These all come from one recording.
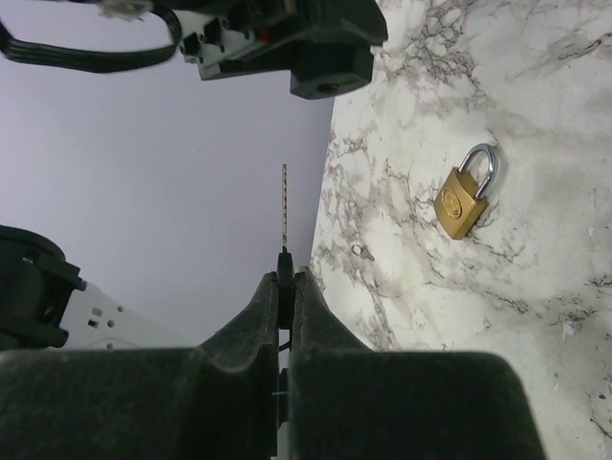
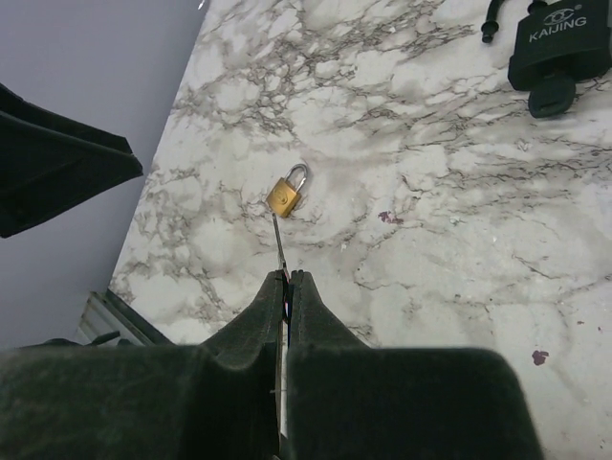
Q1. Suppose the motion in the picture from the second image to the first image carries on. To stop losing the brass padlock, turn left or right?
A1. Right

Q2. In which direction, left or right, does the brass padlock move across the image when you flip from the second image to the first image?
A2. Right

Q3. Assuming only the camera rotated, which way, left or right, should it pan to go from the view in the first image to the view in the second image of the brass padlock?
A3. Right

